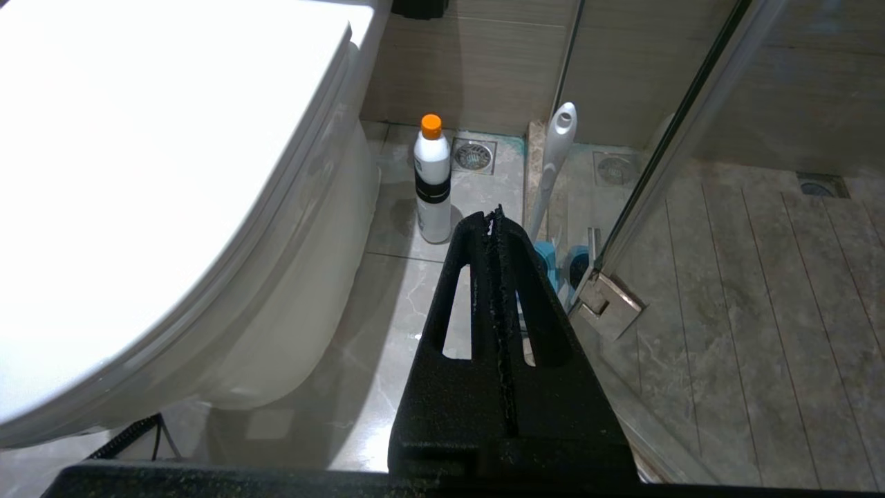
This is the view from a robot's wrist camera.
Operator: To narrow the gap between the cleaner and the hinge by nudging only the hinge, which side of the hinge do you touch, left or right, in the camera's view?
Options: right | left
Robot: right
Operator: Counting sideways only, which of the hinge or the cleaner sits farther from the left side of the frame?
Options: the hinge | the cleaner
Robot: the hinge
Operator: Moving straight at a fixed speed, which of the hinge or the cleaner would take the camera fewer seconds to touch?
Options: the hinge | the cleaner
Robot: the hinge
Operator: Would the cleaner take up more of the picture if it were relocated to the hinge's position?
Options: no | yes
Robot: yes
